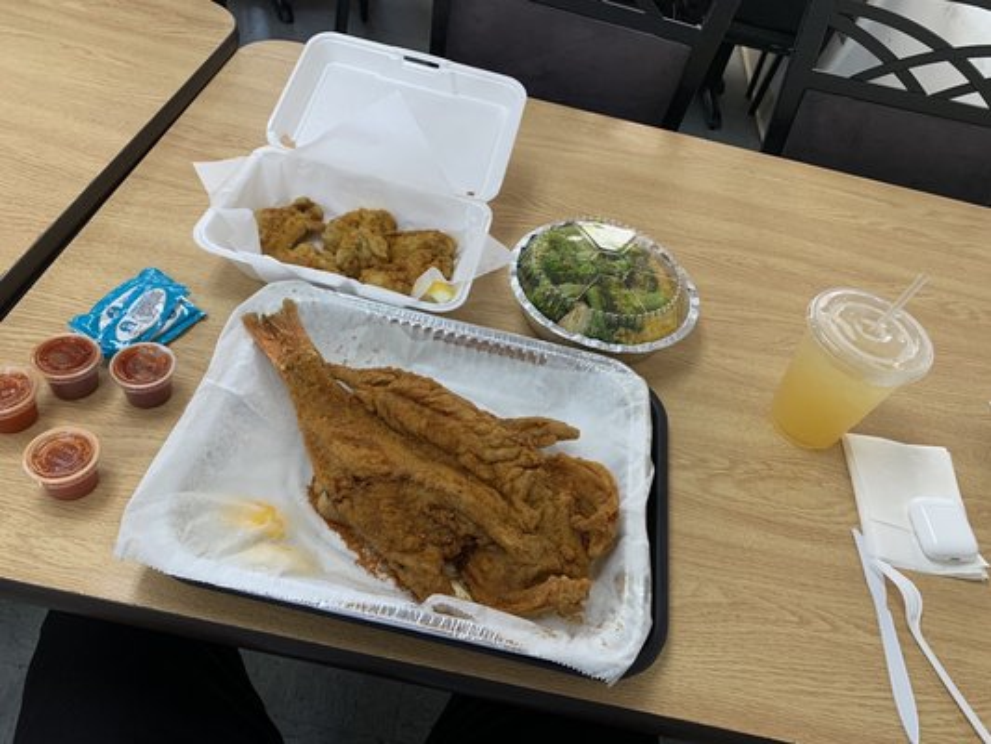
(1) What's the minimum gripper opening that fits around the styrofoam clamshell container?
Solution: 27.1 centimetres
(2) Please estimate the real-world length of the open styrofoam lid at pixel (428, 95), taking its longest visible dimension.
Solution: 22.6 centimetres
(3) How far does the aluminum foil pie pan at pixel (603, 287) extend at its longest?
Solution: 16.4 centimetres
(4) Guess the length of the fried seafood piece at pixel (437, 490).
Solution: 31.5 centimetres
